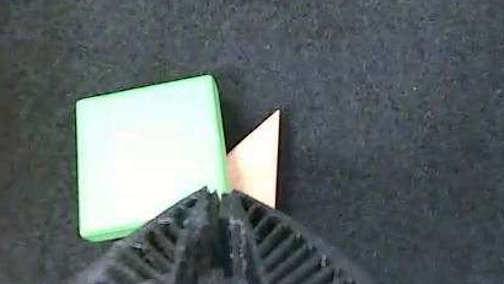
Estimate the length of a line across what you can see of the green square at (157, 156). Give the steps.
Actual span ≈ 3.6 cm
Edge pixels: (76, 172), (224, 144)
Apparent span = √((224 − 76)² + (172 − 144)²) = 151 px
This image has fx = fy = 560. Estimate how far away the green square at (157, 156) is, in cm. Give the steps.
Depth = focal length × actual span ÷ apparent span = 560 × 3.6 ÷ 151 = 13.4 cm
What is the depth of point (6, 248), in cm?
14.1
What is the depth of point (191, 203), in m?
0.121
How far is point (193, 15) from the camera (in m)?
0.152
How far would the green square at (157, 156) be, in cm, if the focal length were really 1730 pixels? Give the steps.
Depth = focal length × actual span ÷ apparent span = 1730 × 3.6 ÷ 151 = 41.2 cm
